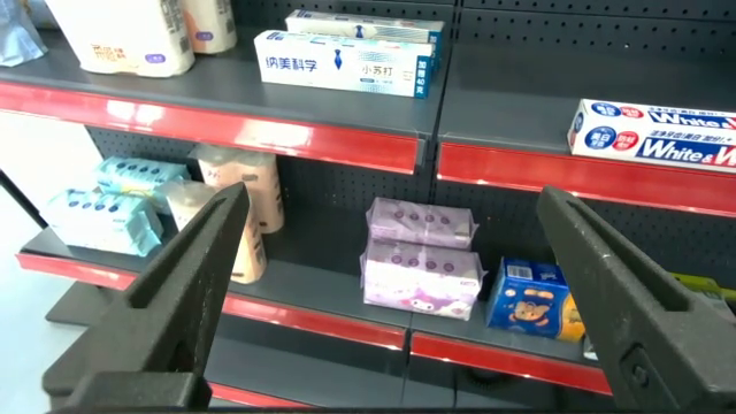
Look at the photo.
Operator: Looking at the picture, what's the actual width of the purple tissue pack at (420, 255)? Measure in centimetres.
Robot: 12.1
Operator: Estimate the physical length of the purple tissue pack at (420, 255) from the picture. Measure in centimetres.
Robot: 20.8
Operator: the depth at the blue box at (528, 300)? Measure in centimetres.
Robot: 61.9
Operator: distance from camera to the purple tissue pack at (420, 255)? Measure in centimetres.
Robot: 68.2
